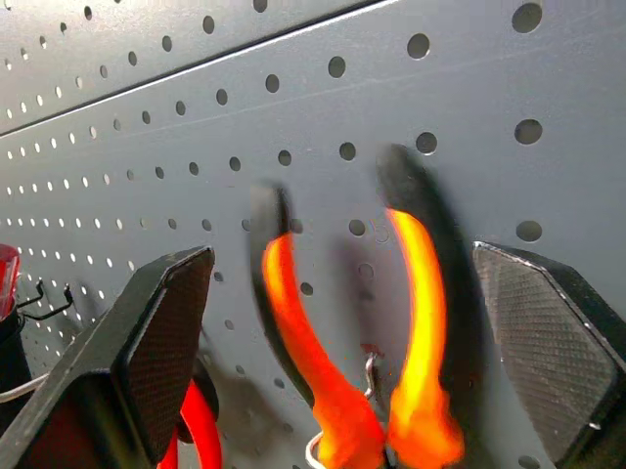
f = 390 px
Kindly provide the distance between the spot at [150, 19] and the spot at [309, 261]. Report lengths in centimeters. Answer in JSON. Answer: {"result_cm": 11.5}
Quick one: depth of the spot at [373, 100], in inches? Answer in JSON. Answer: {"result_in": 4.5}
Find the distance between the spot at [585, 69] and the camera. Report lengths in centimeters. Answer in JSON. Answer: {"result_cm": 8.6}
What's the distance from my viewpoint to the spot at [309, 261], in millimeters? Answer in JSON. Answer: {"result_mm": 144}
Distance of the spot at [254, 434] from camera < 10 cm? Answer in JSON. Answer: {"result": false}
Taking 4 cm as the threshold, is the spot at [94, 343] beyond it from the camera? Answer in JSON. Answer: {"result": true}
